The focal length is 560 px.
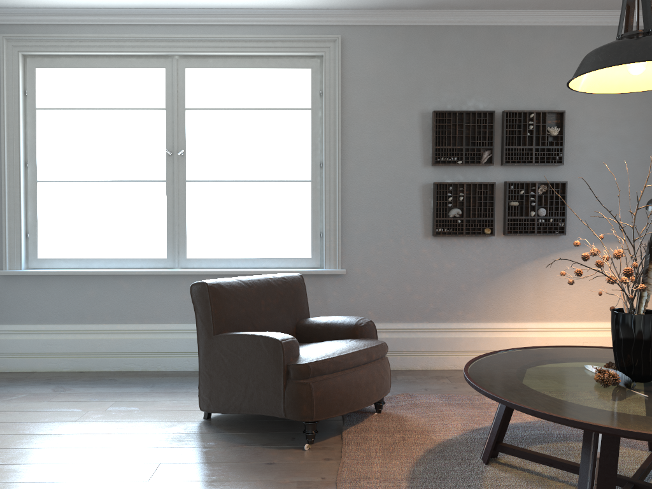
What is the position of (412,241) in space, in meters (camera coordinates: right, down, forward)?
(0.67, 0.01, 4.37)

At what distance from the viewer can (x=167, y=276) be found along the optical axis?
435 cm

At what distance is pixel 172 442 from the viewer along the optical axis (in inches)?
113

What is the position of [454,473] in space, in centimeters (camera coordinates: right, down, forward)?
(56, 102, 247)

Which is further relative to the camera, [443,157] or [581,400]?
[443,157]

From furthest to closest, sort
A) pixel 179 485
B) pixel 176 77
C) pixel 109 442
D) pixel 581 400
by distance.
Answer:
1. pixel 176 77
2. pixel 109 442
3. pixel 179 485
4. pixel 581 400

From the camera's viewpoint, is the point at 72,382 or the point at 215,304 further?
the point at 72,382

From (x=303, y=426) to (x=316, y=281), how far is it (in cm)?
145

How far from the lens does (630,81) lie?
2395 millimetres

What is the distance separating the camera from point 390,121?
4.35 meters

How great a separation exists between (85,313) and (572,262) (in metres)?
3.80

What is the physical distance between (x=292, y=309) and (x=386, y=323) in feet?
3.56

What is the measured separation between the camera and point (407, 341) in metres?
4.34

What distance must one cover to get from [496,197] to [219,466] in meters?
2.89

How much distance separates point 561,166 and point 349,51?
187 centimetres

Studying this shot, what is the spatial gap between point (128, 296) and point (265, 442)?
201 cm

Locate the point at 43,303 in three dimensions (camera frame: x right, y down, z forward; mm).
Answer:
(-2172, 481, 4342)

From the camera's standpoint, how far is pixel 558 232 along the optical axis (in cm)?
433

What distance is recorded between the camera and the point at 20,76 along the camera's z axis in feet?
14.1

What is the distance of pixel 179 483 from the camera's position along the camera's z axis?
241 centimetres

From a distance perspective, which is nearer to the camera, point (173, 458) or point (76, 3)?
point (173, 458)

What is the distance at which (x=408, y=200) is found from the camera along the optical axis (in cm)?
436

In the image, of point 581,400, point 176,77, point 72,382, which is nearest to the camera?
point 581,400
